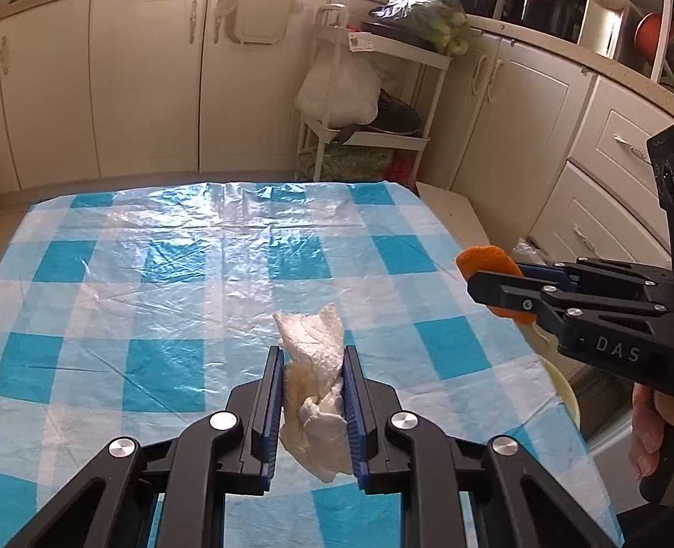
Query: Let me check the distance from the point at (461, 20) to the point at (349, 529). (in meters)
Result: 0.994
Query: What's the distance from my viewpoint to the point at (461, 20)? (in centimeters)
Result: 64.7
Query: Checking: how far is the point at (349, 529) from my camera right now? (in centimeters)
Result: 14.4
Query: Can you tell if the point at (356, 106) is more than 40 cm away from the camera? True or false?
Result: true
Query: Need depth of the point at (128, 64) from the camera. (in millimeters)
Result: 704
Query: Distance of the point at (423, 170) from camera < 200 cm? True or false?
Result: true
